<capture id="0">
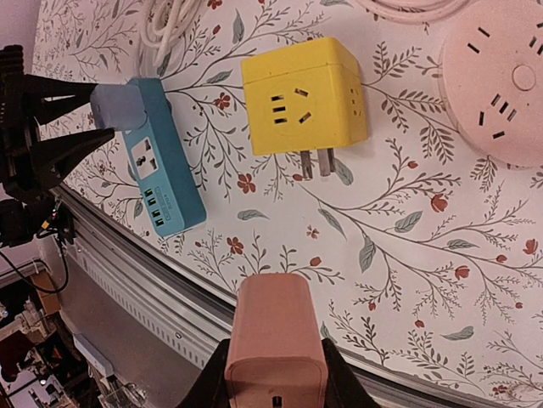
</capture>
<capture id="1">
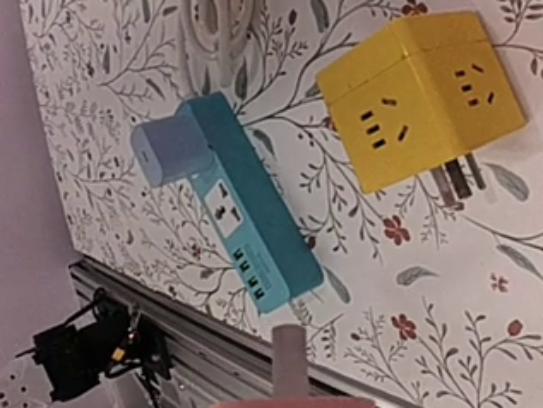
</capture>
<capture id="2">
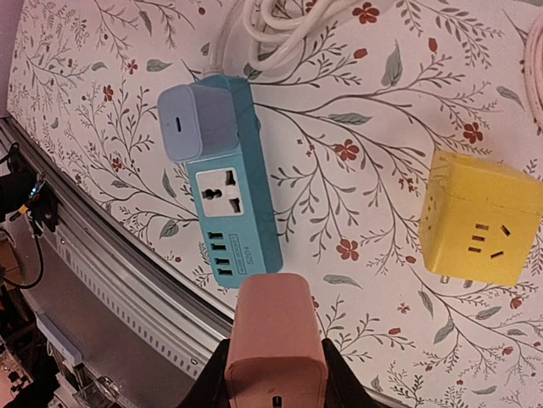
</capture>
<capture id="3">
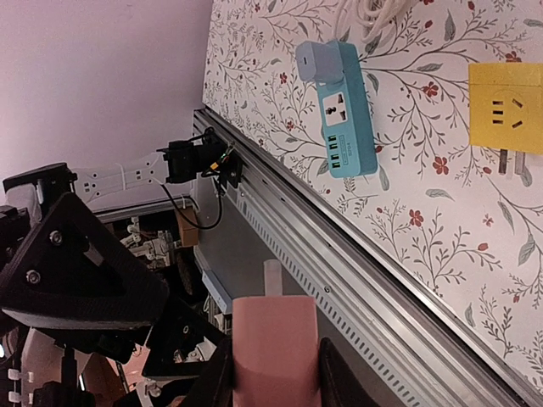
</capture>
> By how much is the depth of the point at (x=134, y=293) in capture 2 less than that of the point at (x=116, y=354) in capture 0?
21.0 cm.
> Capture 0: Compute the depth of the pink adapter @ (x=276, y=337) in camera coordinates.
7.1 cm.
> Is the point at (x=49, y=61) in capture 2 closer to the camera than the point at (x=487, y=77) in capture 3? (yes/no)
No.
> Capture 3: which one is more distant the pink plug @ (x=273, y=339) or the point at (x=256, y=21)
The point at (x=256, y=21).
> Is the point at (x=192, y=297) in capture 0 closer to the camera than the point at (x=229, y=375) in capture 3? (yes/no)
No.
